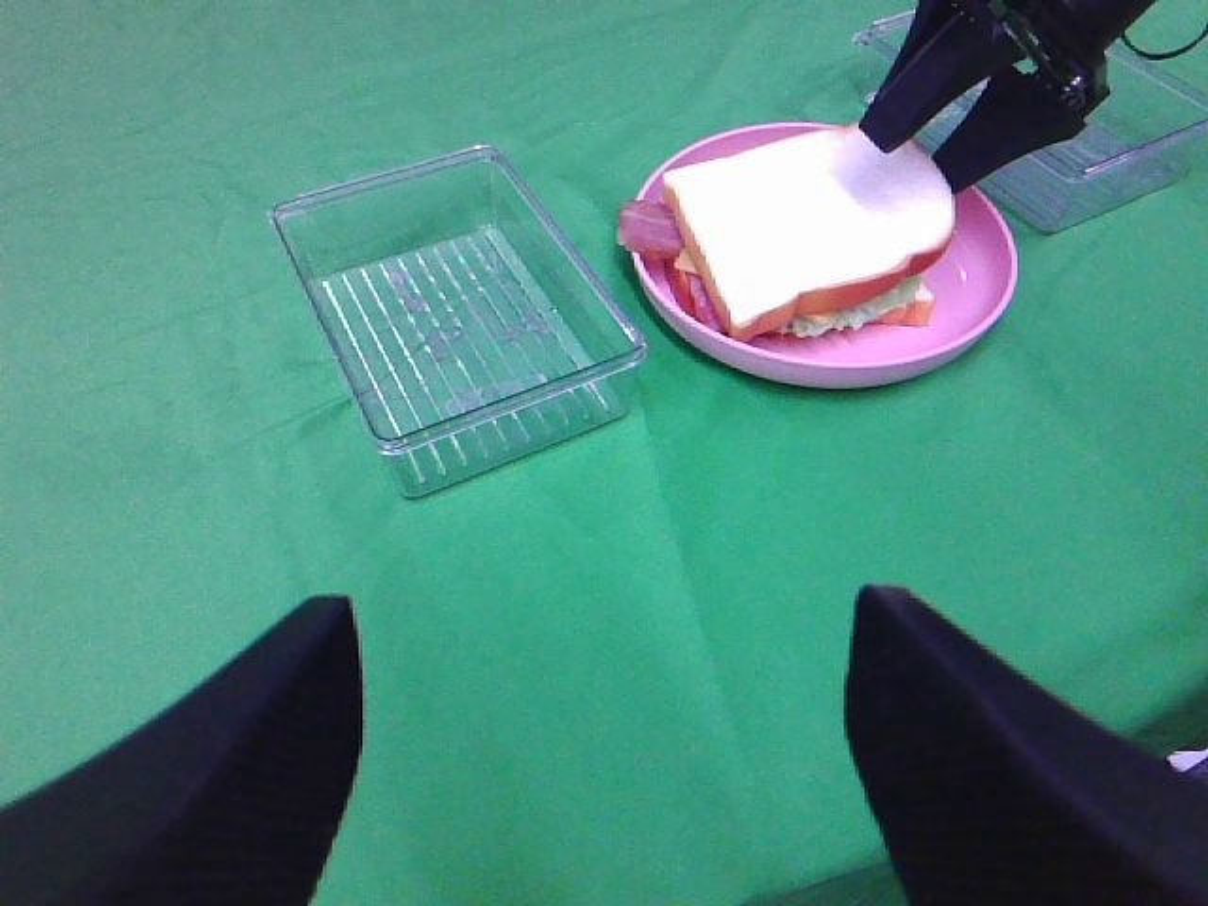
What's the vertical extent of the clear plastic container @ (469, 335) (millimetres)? ~48 mm
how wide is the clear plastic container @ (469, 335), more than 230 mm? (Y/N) N
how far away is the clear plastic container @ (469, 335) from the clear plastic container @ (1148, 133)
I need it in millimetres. ~472 mm
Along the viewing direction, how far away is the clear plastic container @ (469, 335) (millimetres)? ~506 mm
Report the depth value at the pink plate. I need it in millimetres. ~517 mm
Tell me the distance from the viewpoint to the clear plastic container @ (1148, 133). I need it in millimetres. ~623 mm
